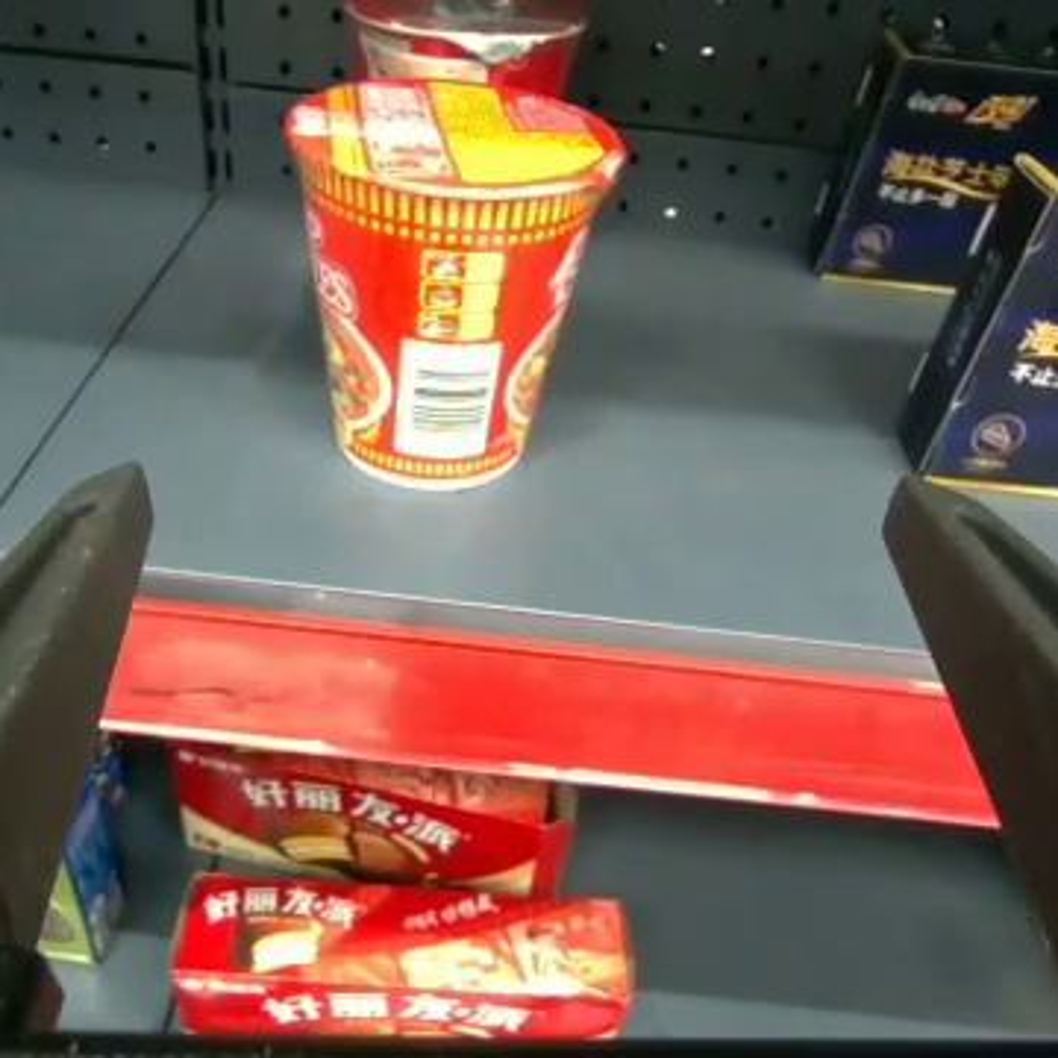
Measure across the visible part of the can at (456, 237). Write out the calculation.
True span ≈ 12.8 cm
Opposite edges: (456, 83), (456, 489)
Apparent span = 489 - 83 = 406 px
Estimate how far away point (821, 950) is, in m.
0.646
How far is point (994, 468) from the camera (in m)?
0.347
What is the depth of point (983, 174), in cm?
46.1
